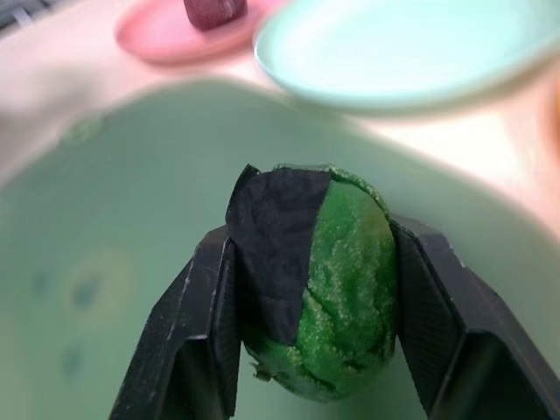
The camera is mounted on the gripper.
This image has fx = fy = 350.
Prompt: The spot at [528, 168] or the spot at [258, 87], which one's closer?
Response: Out of the spot at [258, 87] and the spot at [528, 168], closest to the camera is the spot at [528, 168].

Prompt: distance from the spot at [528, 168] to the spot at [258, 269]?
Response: Straight-line distance, the spot at [528, 168] to the spot at [258, 269]: 13.7 cm.

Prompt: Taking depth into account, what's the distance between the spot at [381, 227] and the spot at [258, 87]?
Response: Measured point to point, the spot at [381, 227] and the spot at [258, 87] are 19.6 cm apart.

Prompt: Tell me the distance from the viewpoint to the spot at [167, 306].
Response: From the viewpoint of this photo, the spot at [167, 306] is 6.3 cm away.

